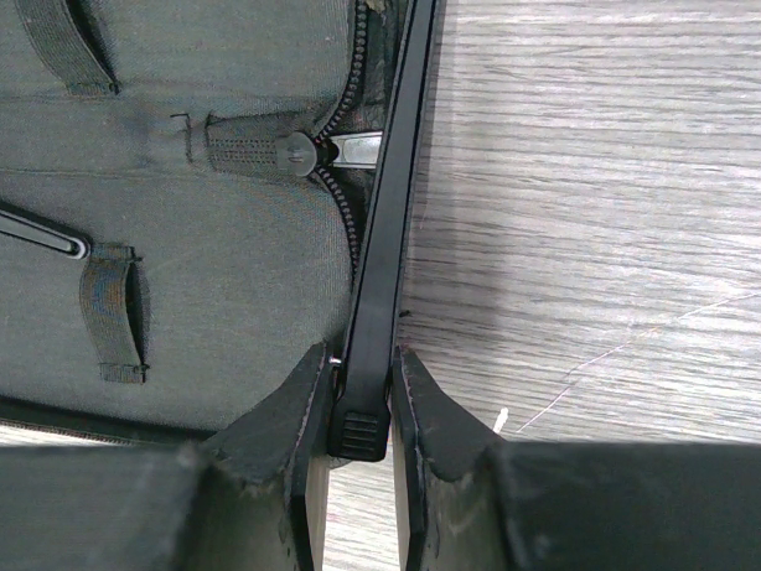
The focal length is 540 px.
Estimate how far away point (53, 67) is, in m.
0.14
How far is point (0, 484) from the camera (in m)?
0.03
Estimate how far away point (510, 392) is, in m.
0.15
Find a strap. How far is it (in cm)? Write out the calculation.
Location: (109, 302)
Edge pixels: (83, 316), (139, 312)
Size in the image = sqrt((139 - 83)^2 + (316 - 312)^2) = 56 px
Actual size: about 1.8 cm
Depth = focal length * actual size / size in the image = 540 * 1.8 / 56 = 17.4 cm
